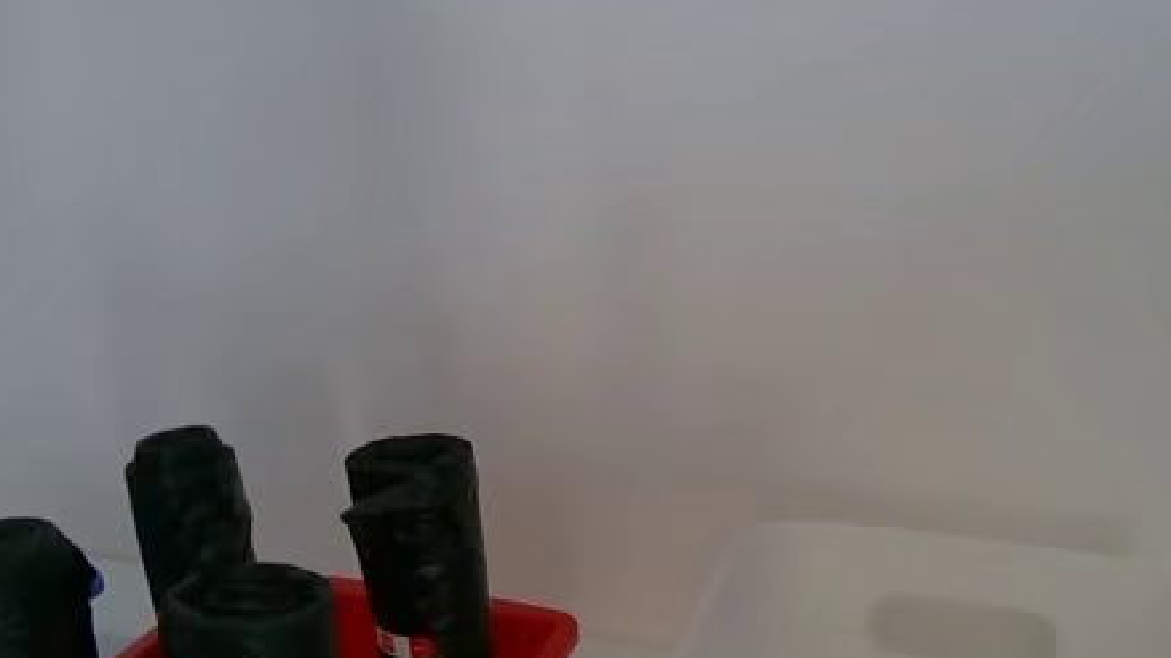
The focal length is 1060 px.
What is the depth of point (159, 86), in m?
0.53
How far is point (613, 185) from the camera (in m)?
0.49
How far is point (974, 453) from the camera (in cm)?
49.5
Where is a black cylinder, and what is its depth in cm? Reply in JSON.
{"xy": [413, 517], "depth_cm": 37.9}
